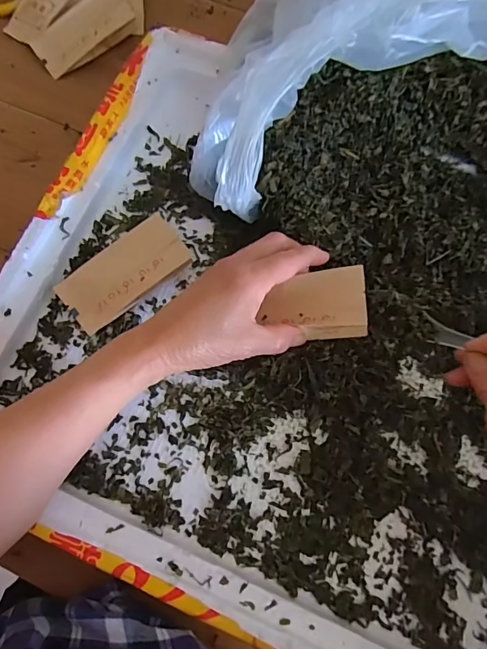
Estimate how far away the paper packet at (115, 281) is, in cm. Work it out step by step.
Opposite edges: (70, 308), (176, 228)
Real span ≈ 11.2 cm
Span in pixels = √((176 - 70)² + (308 - 228)²) = 133 px
Focal length ≈ 430 px
Depth = focal length · real span / span in pixels = 430 · 11.2 / 133 = 36.2 cm
